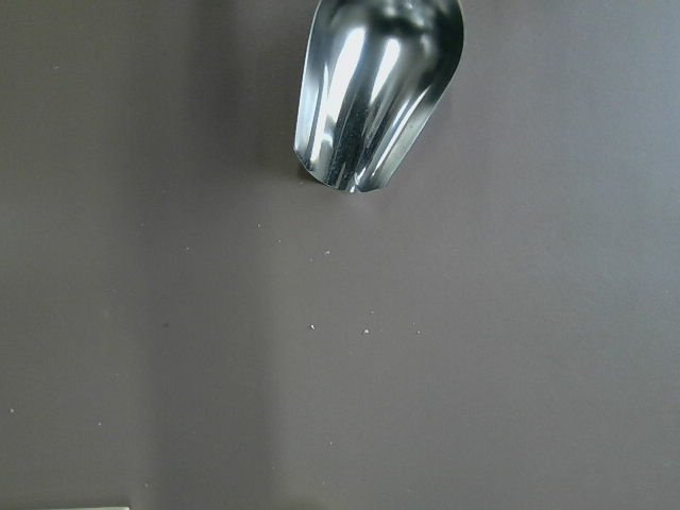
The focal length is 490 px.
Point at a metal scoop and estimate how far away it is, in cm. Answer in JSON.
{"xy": [384, 57], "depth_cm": 32.1}
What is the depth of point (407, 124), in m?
0.32
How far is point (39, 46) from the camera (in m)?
0.34
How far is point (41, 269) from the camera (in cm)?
35.3
